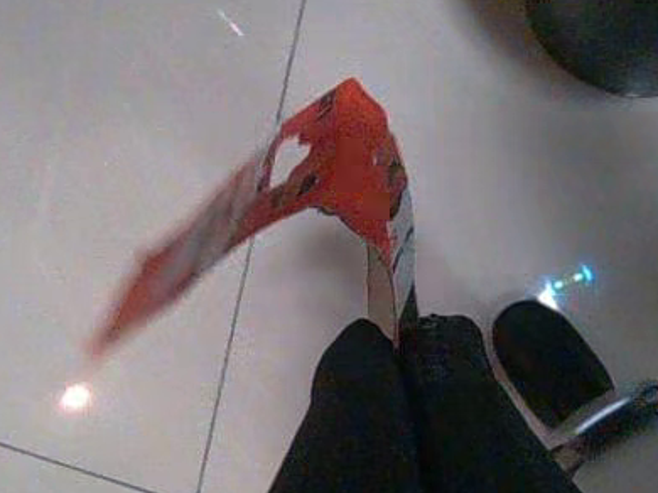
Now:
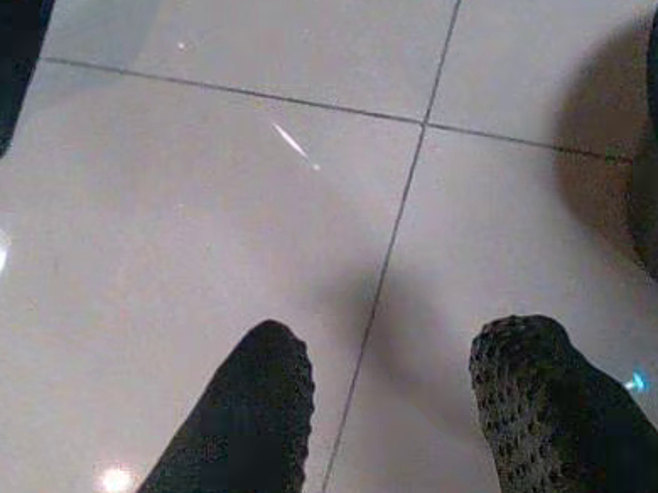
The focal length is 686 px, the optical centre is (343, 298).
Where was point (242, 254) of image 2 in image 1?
[140, 73]
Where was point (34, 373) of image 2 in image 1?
out of view
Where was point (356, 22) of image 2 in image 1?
out of view
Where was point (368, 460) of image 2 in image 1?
[277, 272]
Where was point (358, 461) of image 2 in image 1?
[267, 275]
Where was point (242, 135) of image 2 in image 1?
out of view
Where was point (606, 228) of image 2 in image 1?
[506, 19]
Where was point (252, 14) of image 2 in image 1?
out of view
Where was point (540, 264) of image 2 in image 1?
[442, 60]
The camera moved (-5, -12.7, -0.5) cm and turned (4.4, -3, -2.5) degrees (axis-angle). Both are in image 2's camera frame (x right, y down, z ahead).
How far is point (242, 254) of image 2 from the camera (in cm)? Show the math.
Same point in image 1: (140, 73)
Lens distortion: small
Corrected for the turn = (140, 73) rotated by (-4.4, 3, 2.5) degrees = (191, 125)
Shift in y = 125 − 254 = -129 px
Pixels from centre = 125 − 298 = -173 px
Depth = (focal length × move down − pixels from centre × move ahead) / shift = (686 × (-12.7) − (-173) × (-0.5)) / (-129) = (-8712.2 − 86.5) / (-129) = -8798.7 / (-129) = 68.2 cm
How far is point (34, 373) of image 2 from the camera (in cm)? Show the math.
Same point in image 1: out of view, so can't triangulate
Depth ≈ 72.3 cm
